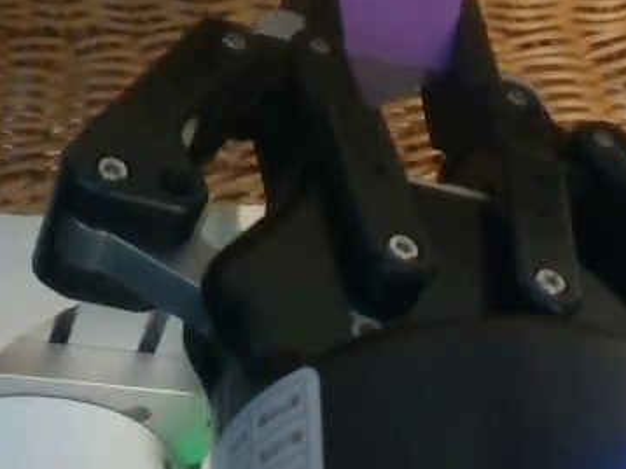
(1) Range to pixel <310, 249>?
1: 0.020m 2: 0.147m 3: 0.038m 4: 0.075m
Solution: 2
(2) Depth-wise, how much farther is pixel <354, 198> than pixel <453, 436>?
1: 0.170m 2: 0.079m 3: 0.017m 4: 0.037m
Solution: 4
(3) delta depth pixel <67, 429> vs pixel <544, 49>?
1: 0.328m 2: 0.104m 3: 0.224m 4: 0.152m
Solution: 2
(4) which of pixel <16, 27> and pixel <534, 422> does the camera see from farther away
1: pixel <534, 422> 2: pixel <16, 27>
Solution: 2
